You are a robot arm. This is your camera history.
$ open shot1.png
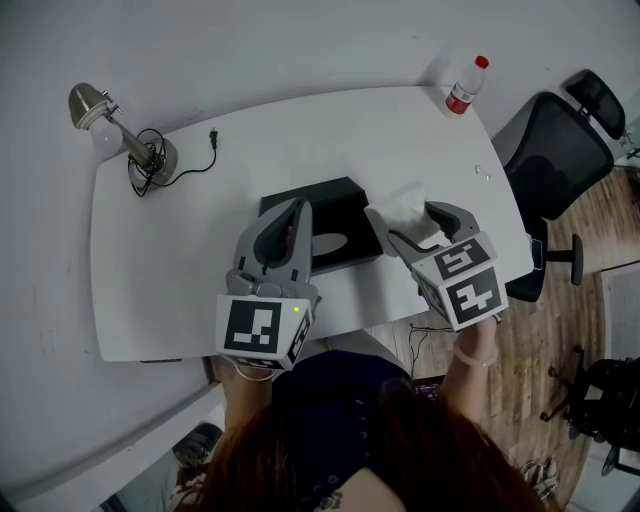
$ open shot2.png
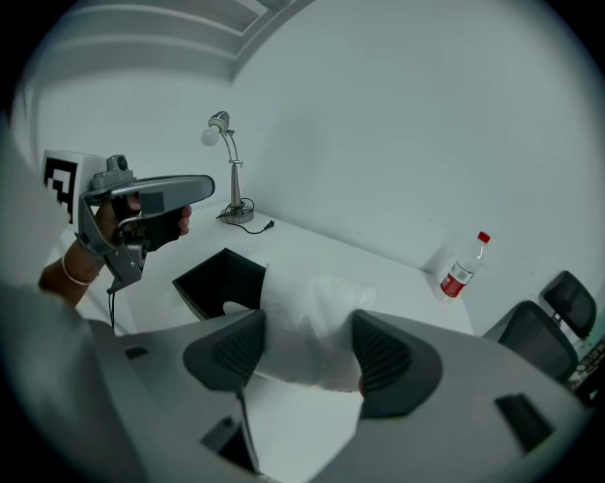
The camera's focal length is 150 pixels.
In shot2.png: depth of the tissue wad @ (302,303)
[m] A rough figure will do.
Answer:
The camera sees the tissue wad @ (302,303) at a depth of 0.10 metres.
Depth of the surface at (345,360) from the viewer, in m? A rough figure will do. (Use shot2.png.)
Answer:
Seen from the camera, the surface at (345,360) lies at a depth of 0.09 metres.
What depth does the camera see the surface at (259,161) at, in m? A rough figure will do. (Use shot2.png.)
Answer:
From where the picture was taken, the surface at (259,161) is about 0.61 metres away.
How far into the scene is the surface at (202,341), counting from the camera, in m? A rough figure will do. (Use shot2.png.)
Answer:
The distance from the camera to the surface at (202,341) comes out to 0.05 metres.
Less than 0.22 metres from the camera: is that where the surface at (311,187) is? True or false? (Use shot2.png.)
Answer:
False
